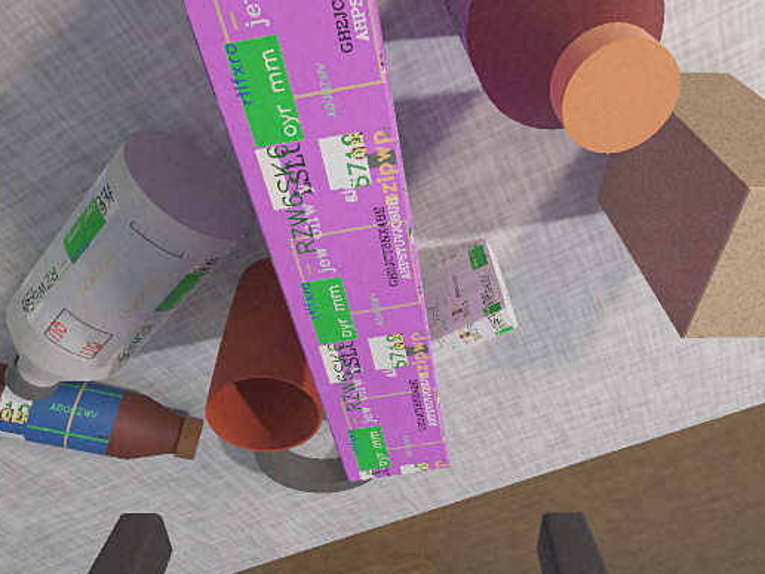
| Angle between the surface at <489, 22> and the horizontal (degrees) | 62 deg |
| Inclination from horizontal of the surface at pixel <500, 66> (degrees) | 62 deg |
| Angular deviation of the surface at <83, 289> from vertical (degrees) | 69 deg |
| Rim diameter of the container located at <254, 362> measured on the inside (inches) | 2.2 inches |
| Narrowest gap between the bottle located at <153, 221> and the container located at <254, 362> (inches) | 0.9 inches |
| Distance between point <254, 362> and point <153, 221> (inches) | 3.2 inches |
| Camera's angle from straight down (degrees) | 38 deg |
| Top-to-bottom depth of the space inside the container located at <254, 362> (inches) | 4.0 inches |
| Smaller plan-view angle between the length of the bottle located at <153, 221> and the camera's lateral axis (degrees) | 47 deg |
